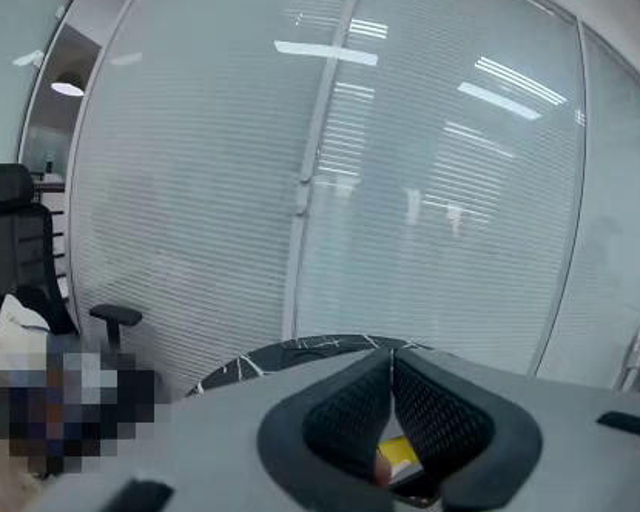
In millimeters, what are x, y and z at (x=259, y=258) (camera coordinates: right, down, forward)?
(-189, 8, 754)

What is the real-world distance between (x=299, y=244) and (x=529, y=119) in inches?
36.97

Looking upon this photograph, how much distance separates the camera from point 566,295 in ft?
2.056

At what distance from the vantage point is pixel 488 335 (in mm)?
708

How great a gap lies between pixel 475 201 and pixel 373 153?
37.2cm

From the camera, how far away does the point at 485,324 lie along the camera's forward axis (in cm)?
70.1

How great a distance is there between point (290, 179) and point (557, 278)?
1.088m

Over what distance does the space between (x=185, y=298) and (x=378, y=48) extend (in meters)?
1.063

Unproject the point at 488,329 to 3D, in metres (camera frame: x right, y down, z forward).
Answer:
(0.607, 0.294, 0.703)

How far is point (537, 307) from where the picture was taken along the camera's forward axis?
0.661 meters

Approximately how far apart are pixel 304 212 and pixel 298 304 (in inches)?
11.59

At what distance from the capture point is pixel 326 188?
68.5 cm

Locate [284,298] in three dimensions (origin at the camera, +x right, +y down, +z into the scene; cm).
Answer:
(-11.4, 13.4, 76.2)

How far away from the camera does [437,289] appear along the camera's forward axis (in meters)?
0.699

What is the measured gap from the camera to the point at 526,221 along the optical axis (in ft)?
1.995

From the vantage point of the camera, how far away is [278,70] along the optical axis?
24.93 inches

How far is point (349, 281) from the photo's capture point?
731 millimetres

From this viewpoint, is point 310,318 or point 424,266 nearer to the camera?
point 424,266

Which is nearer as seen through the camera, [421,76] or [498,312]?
[421,76]

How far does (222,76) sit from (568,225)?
1.407m
